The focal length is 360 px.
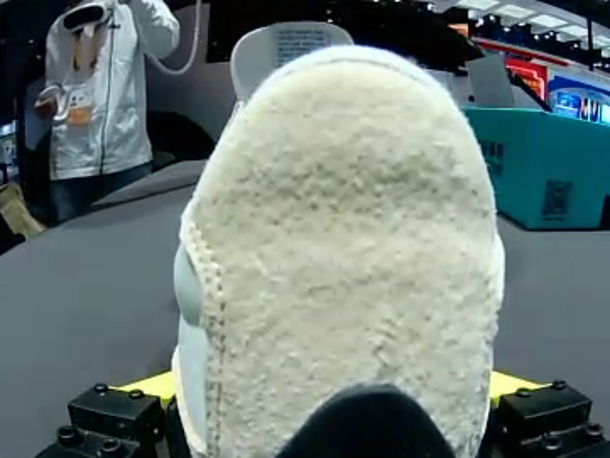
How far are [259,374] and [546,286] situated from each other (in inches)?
10.30

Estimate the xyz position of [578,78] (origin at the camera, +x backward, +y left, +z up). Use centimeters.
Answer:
(-455.9, -476.8, 274.4)

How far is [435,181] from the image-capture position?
6.0 cm

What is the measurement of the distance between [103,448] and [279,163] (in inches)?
2.68

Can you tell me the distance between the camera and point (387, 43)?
93.28 inches

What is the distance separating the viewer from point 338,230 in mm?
59

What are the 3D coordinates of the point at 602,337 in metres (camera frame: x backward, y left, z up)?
(-0.160, -0.186, -0.067)

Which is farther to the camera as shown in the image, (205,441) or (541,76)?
(541,76)

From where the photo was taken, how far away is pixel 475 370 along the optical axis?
5.8 cm

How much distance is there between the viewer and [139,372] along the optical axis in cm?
16.0

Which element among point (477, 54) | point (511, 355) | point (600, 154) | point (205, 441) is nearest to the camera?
point (205, 441)

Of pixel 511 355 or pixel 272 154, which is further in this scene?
pixel 511 355

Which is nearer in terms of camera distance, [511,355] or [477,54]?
[511,355]

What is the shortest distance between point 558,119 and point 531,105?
2.79 metres

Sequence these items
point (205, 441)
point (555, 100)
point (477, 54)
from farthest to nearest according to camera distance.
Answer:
point (555, 100) → point (477, 54) → point (205, 441)

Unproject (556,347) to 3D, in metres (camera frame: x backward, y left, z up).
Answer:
(-0.161, -0.144, -0.068)

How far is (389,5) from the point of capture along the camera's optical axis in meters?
2.26

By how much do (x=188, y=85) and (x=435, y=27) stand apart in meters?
1.89

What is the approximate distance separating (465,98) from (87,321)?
2832 mm

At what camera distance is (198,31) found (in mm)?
2360

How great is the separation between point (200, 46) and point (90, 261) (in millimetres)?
2591

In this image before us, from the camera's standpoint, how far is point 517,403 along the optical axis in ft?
0.22

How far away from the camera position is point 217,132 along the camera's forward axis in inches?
97.81
